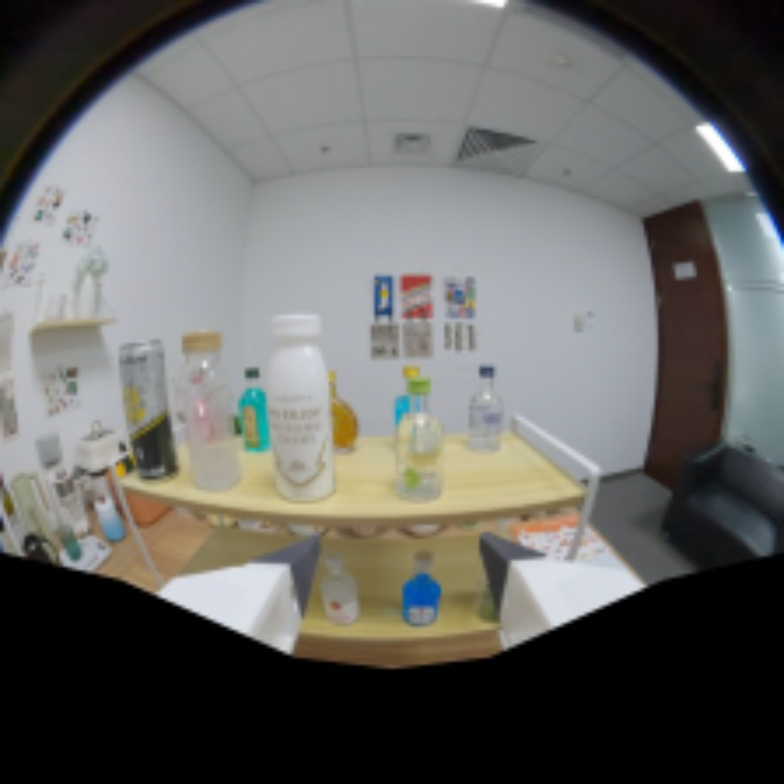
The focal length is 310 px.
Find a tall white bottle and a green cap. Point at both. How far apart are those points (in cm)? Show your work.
Tall white bottle: pixel (299, 386), depth ≈ 22.0 cm
Green cap: pixel (421, 386), depth ≈ 23.2 cm
Offset across the image ≈ 9.1 cm
Depth offset = 23.2 - 22.0 = 1.2 cm
Total distance = √(offset across the image² + depth offset²) = √(9.1² + 1.2²) = 9.2 cm
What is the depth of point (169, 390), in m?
1.183
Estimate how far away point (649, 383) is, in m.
2.090
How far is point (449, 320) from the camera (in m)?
2.006
